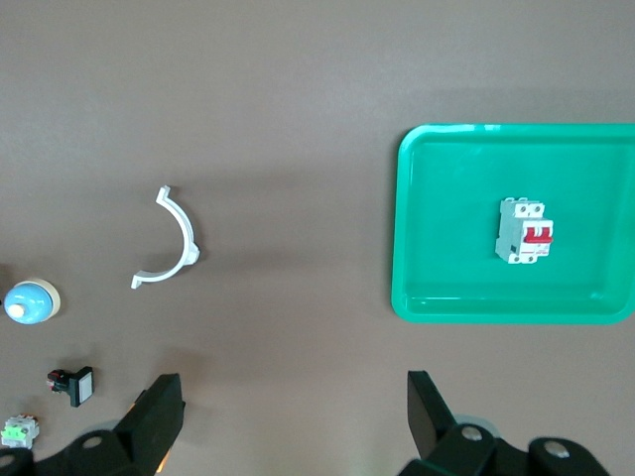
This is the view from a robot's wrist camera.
> Find the real distance, not the image one, between the green tray @ column 417, row 288 and the surface at column 48, row 364.
57.7 centimetres
> Camera distance of the green tray @ column 417, row 288?
54.4 centimetres
> What depth does the camera see the surface at column 355, row 396 at?
59.3 centimetres
> What is the distance between the camera and the surface at column 48, row 364?
59.2 centimetres
> what is distance between the surface at column 355, row 396 and the surface at column 494, row 404
21.6 centimetres
